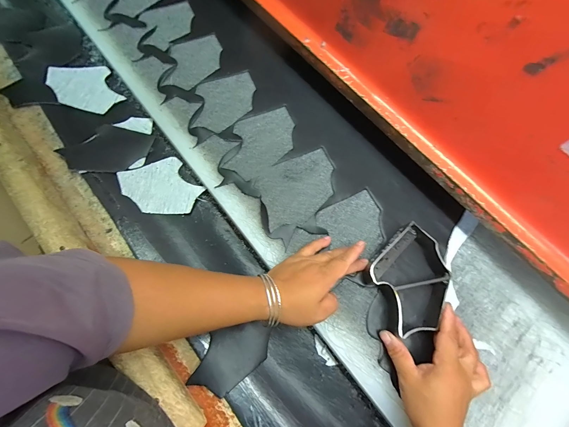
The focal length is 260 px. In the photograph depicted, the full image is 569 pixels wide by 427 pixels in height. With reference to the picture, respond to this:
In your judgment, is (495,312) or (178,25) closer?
(495,312)

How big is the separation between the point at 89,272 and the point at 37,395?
8.0cm

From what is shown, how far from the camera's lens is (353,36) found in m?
0.373

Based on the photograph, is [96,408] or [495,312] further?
[495,312]

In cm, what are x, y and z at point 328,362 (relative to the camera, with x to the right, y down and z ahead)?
(6.4, 21.4, 37.7)

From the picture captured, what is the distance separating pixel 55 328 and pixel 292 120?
1.340 feet

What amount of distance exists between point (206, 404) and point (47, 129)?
1.609ft

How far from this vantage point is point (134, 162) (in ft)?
1.465

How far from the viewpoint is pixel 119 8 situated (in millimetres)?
503

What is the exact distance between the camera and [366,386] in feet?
1.115

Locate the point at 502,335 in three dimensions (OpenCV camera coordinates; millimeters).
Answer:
(307, 172, 371)

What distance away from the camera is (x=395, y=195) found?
0.426 m

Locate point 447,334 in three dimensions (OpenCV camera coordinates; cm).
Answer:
(19.9, 14.7, 32.1)

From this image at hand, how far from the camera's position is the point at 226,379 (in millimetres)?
343

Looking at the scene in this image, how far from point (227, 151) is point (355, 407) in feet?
1.389

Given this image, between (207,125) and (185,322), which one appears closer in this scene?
(185,322)

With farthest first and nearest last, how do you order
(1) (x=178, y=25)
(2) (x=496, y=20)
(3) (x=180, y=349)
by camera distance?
1. (1) (x=178, y=25)
2. (3) (x=180, y=349)
3. (2) (x=496, y=20)

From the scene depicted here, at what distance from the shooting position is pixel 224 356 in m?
0.355

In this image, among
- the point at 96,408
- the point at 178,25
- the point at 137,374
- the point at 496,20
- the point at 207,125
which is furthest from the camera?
the point at 178,25

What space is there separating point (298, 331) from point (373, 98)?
1.197ft

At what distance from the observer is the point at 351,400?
366 mm

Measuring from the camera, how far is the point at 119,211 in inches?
15.90

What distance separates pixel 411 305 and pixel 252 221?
262mm
